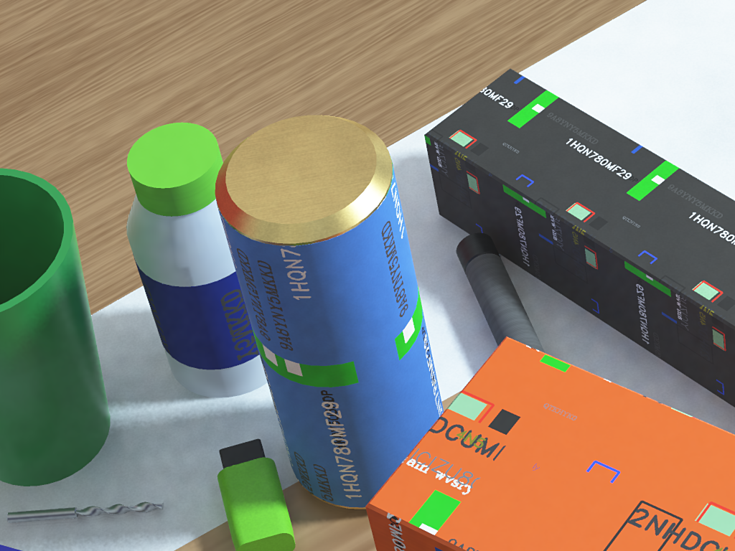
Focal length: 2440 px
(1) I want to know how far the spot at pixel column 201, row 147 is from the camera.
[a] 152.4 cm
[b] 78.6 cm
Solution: b
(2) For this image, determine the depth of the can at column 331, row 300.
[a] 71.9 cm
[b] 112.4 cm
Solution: a
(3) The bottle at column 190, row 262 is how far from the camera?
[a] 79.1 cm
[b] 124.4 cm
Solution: a
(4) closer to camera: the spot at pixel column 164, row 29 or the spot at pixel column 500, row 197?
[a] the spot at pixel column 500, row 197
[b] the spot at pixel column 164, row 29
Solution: a
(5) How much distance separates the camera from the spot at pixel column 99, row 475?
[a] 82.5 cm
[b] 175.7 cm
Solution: a
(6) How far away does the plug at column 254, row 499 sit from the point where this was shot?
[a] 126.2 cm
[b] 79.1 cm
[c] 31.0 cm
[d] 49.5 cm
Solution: b
